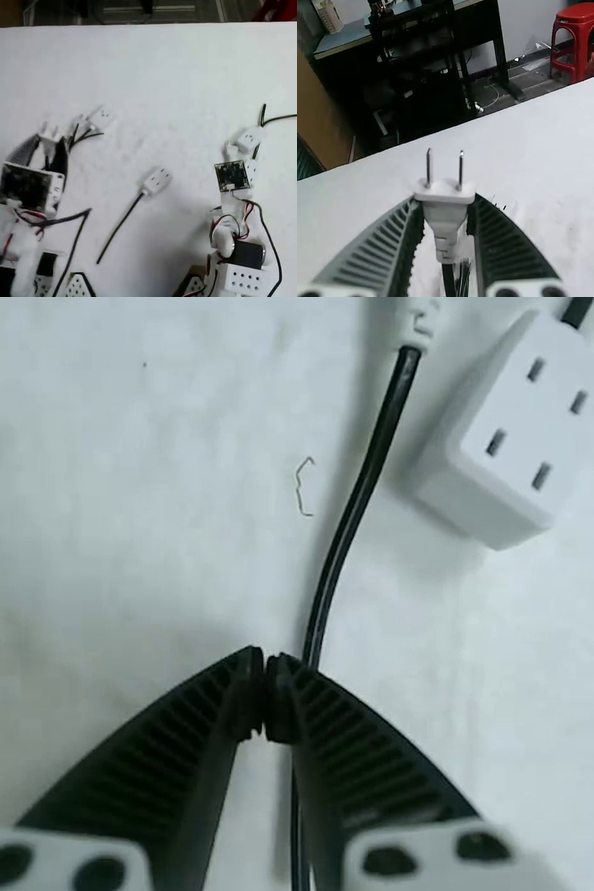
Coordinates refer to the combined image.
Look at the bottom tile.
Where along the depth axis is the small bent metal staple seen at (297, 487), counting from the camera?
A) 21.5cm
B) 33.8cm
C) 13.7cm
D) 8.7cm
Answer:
C) 13.7cm
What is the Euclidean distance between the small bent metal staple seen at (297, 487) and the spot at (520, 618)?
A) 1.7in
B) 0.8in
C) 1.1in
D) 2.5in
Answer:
D) 2.5in
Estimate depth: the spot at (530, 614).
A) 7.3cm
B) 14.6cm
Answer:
B) 14.6cm
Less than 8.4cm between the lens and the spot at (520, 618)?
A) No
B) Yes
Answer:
A) No
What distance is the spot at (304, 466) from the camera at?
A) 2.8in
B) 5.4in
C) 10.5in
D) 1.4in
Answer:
B) 5.4in
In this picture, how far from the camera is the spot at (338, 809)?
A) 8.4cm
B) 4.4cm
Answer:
A) 8.4cm
